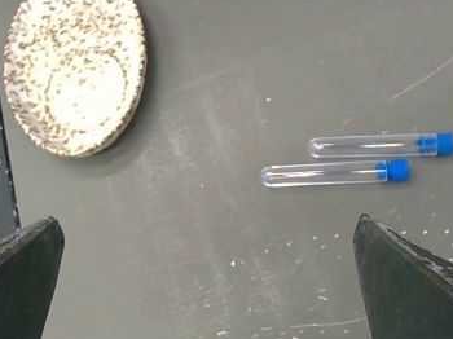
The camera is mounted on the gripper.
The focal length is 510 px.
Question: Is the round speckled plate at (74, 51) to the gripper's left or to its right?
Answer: Left

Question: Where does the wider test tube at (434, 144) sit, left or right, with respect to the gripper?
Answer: Right

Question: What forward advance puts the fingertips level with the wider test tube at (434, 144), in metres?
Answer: Around 0.12 metres

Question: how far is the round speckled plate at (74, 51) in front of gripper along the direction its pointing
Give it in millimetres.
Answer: Around 235 millimetres

